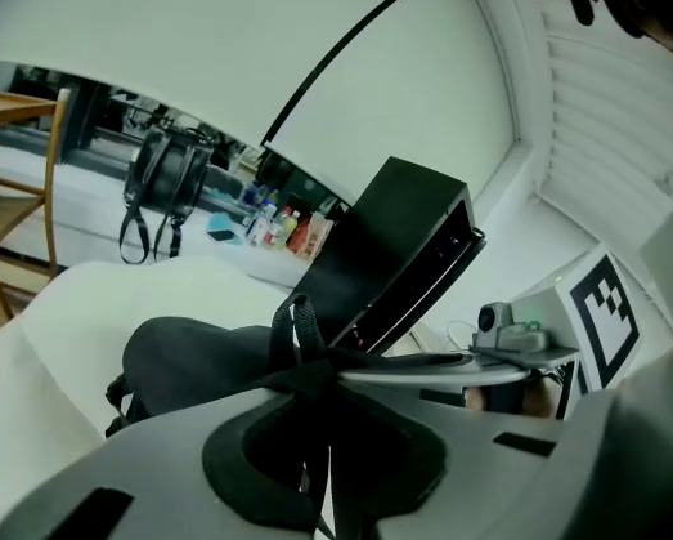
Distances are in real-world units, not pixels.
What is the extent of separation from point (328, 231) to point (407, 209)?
0.496 metres

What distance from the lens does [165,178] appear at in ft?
1.539

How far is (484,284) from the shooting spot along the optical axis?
2231mm

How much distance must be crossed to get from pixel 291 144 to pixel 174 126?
1.470 ft

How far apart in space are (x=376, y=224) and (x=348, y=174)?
1.375 ft

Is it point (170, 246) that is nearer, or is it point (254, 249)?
point (170, 246)

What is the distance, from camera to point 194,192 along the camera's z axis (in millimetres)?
566

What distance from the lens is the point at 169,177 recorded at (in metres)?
0.475

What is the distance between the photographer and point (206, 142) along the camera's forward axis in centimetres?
53.0

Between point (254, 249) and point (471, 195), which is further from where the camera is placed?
point (471, 195)

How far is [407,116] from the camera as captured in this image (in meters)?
0.874

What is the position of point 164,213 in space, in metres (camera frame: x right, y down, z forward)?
(-0.589, -0.208, 0.515)

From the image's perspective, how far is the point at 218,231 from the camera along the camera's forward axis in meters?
0.681

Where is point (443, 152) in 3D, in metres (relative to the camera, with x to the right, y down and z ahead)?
(0.724, -0.788, 1.137)

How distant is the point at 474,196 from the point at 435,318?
1556 mm

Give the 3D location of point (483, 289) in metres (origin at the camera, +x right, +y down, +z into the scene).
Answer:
(1.914, 0.225, 2.234)

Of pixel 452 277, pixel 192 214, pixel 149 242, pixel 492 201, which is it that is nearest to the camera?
pixel 149 242

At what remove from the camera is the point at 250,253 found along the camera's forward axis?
74.8 cm

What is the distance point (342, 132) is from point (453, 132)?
2.791 ft

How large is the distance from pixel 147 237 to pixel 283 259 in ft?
1.863

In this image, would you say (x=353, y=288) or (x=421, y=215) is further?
(x=353, y=288)

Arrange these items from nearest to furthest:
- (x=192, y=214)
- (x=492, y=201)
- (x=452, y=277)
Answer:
(x=192, y=214) < (x=452, y=277) < (x=492, y=201)

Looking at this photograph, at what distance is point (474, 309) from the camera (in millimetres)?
2253
